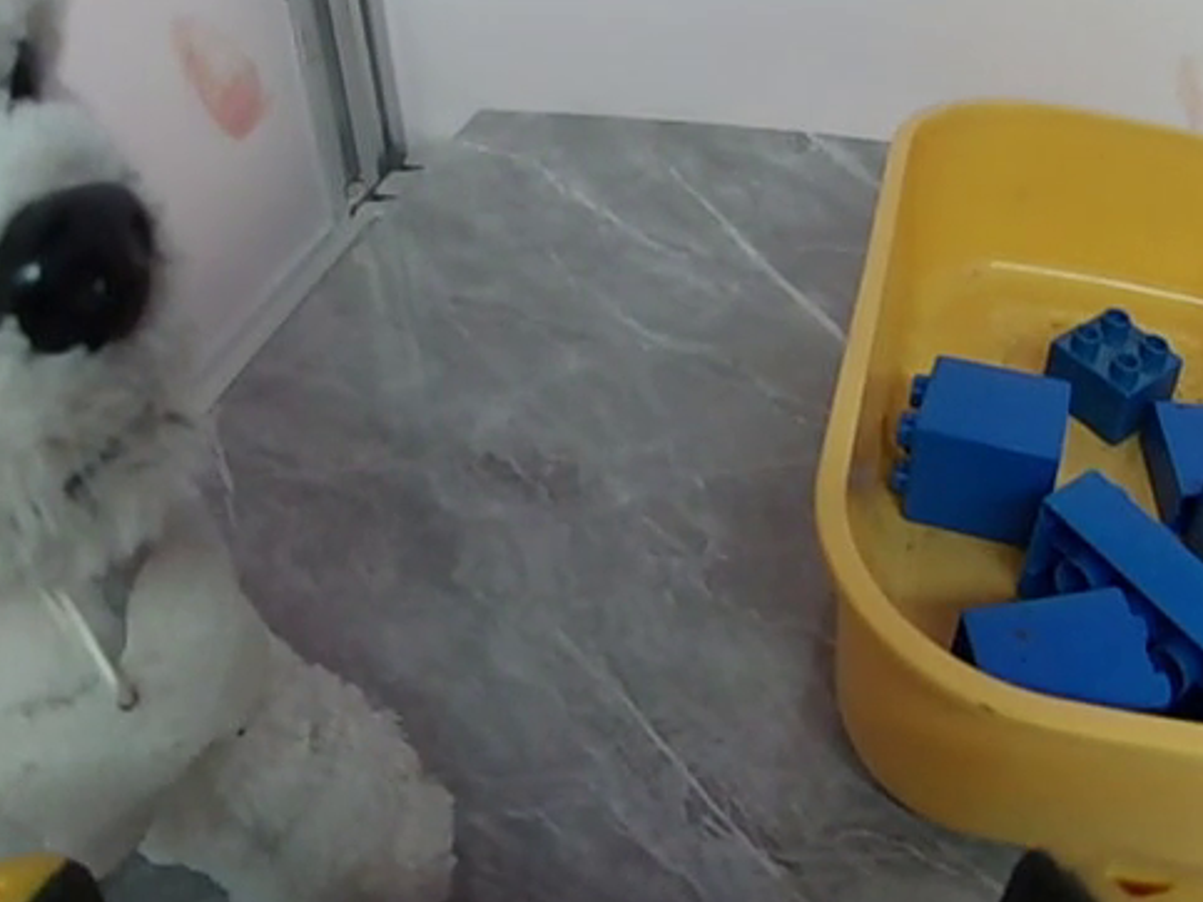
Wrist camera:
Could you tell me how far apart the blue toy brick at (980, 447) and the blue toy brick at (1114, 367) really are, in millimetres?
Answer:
Approx. 67 millimeters.
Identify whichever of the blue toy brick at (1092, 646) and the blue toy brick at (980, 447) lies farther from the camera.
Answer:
The blue toy brick at (980, 447).
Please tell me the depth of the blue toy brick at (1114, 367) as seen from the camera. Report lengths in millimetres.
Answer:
Approx. 267 millimeters.
